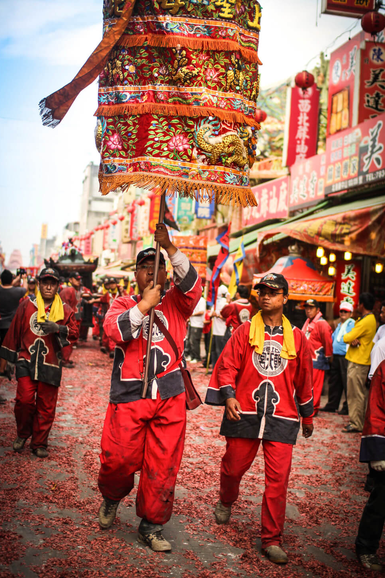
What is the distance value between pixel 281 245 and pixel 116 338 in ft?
36.6

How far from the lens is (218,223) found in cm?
2554

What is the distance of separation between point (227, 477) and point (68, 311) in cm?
277

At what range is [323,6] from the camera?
1086 cm

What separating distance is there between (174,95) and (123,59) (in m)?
0.45

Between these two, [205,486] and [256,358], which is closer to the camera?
[256,358]

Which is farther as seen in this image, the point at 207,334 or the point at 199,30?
the point at 207,334

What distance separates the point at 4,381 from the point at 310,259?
7.69 m

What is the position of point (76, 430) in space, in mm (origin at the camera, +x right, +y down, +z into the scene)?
(-1482, 1802, 7388)

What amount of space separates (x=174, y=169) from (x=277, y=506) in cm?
251

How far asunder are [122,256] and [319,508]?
143 ft

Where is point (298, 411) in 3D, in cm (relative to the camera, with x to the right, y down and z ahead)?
(83, 96, 453)

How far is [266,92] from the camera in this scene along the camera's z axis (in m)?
28.9

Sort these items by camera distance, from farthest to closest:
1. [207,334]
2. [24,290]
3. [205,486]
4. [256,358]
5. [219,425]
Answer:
[207,334], [24,290], [219,425], [205,486], [256,358]

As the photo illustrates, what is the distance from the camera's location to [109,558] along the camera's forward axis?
3814mm

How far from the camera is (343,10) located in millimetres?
11129

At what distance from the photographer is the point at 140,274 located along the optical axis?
4.41 meters

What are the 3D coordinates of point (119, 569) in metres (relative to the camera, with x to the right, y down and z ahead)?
(-0.46, 1.77, 3.67)

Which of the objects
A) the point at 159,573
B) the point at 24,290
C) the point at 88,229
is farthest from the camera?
the point at 88,229

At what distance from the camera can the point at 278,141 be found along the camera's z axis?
24.0 m

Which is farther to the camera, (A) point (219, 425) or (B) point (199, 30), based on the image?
(A) point (219, 425)

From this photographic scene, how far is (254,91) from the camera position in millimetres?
4379

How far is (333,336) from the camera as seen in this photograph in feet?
32.6
